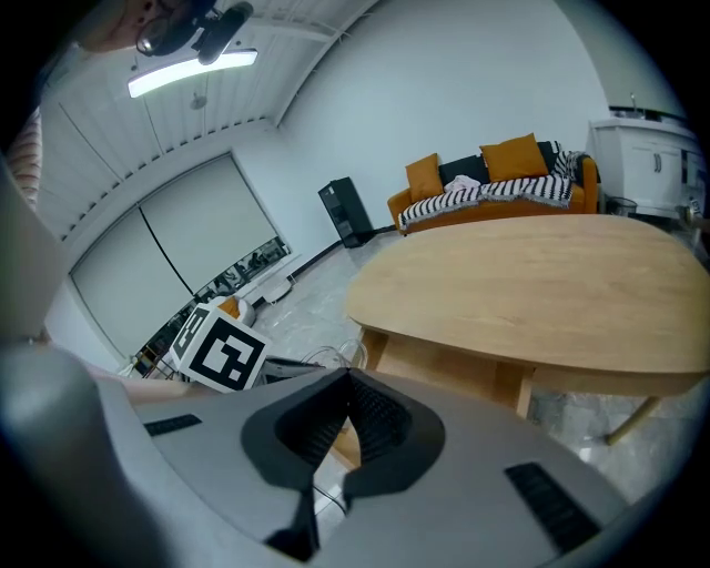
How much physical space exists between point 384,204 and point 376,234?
0.565 meters

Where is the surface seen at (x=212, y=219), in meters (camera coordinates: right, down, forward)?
(-2.165, -1.066, 2.108)

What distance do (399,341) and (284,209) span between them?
2.988 metres

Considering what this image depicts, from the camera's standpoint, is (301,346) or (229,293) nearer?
(301,346)

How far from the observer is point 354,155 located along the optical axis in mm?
2000

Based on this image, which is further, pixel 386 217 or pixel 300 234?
pixel 300 234

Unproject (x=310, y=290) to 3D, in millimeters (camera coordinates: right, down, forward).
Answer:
(-483, 45, 2014)

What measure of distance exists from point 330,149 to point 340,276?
1.994 meters

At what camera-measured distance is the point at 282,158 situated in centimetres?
245.3

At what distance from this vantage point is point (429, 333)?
0.813 feet

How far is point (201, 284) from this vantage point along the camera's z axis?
6.913 feet

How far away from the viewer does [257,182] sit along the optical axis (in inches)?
91.41

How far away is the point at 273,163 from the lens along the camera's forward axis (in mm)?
2392

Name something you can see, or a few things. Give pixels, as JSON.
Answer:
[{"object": "orange sofa", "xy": [499, 209]}]

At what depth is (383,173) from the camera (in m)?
1.947

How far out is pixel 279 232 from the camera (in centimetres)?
273.8

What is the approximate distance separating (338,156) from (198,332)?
283.6 cm

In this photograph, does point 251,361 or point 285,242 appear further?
point 285,242
